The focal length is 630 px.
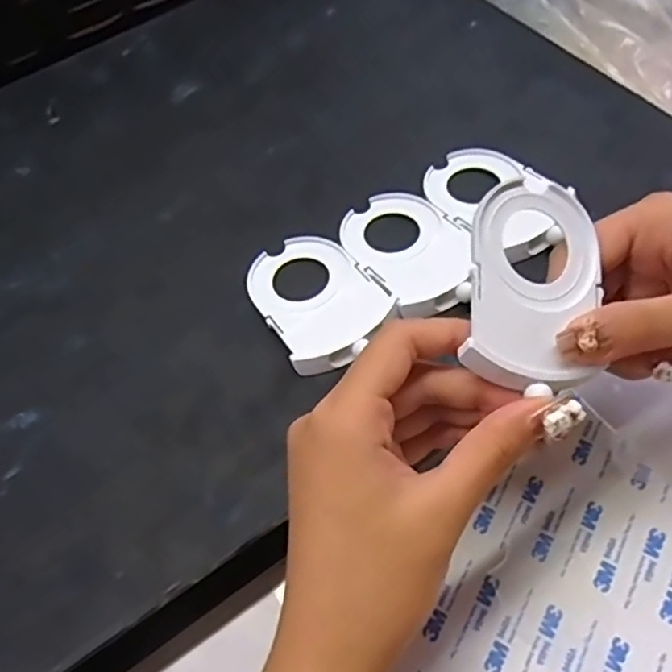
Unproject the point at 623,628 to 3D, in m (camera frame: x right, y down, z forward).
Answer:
(0.120, 0.122, 0.263)

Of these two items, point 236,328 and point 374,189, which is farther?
point 374,189

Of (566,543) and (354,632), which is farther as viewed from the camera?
(566,543)

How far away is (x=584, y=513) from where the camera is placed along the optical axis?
289 mm

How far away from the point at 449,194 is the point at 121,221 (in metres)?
0.183

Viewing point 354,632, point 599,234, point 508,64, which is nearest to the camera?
point 354,632

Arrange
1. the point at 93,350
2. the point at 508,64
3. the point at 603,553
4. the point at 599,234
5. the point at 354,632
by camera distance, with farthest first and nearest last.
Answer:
the point at 508,64 > the point at 93,350 > the point at 603,553 > the point at 599,234 > the point at 354,632

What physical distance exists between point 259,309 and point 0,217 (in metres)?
0.172

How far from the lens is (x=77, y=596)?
24.9cm

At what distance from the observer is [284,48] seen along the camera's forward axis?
0.431 metres

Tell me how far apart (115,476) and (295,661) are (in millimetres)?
117

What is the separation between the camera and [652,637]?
0.260 m

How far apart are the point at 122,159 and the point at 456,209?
20.2 cm

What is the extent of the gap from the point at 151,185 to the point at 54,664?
0.814 feet

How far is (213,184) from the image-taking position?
1.196 feet

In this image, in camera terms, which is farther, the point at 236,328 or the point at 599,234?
the point at 236,328

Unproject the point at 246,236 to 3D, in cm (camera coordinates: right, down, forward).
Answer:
(-4.8, -5.3, 33.9)

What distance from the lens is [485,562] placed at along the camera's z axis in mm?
281

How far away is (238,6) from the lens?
1.502ft

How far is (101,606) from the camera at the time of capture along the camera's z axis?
24.7cm

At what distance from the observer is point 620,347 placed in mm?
226

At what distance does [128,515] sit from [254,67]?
0.300 m

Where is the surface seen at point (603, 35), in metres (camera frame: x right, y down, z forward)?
(0.175, -0.197, 0.415)
